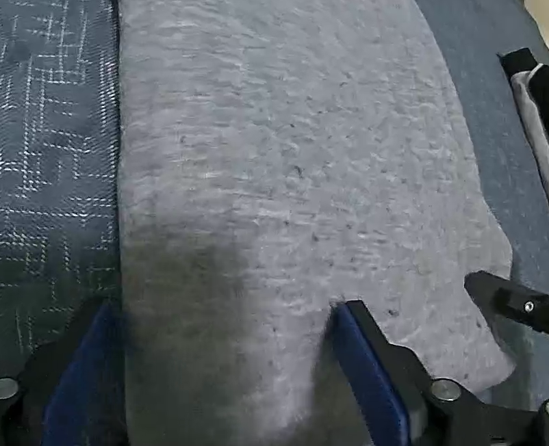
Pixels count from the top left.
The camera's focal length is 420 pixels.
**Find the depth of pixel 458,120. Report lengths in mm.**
Looks like 246 mm.

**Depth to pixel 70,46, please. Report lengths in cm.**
14.0 cm.

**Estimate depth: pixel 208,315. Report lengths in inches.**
4.2 in, roughly.

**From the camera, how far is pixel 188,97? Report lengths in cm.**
It's roughly 12.0 cm from the lens.

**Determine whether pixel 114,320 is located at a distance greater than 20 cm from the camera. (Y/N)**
N.

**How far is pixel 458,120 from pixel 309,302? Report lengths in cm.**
It's about 18.7 cm.

